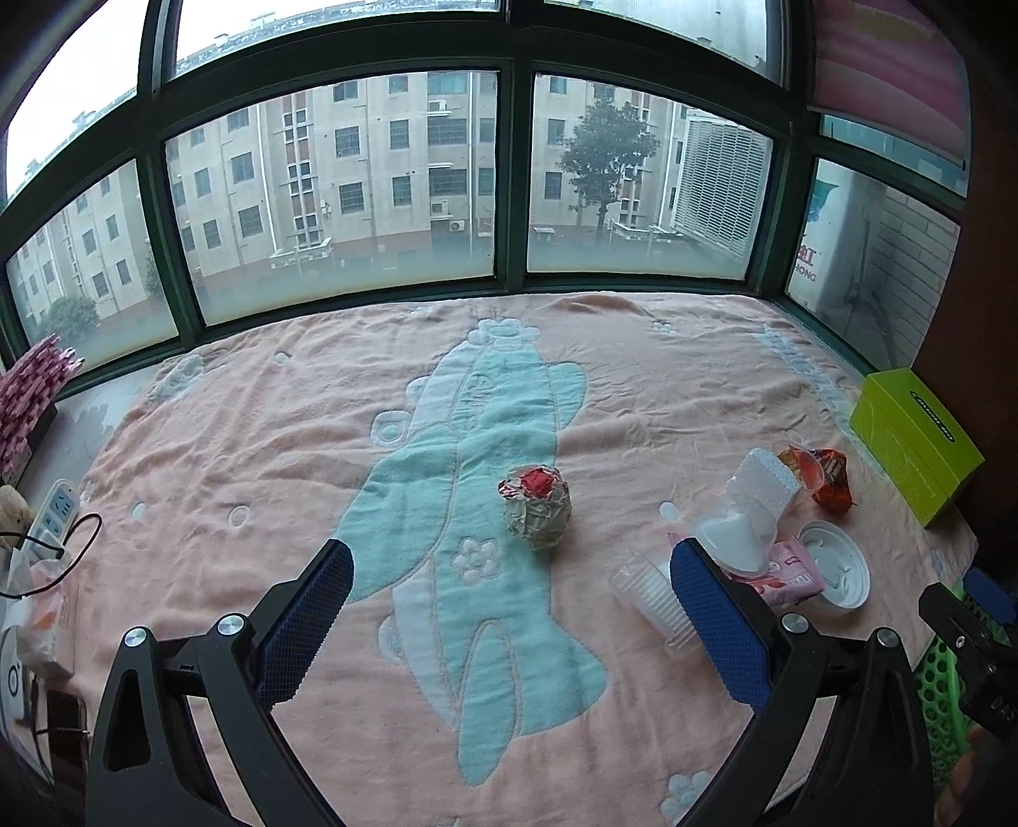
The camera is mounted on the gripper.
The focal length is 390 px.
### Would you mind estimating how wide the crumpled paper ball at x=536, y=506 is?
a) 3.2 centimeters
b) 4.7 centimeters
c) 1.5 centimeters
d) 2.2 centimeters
b) 4.7 centimeters

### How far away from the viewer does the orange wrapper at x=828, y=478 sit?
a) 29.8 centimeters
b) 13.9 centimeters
a) 29.8 centimeters

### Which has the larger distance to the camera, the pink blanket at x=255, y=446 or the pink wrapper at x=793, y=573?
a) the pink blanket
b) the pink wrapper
a) the pink blanket

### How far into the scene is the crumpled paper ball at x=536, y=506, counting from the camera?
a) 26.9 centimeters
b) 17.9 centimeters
a) 26.9 centimeters

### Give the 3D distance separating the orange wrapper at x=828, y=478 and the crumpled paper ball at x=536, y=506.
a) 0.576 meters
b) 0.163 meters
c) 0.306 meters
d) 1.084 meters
c) 0.306 meters

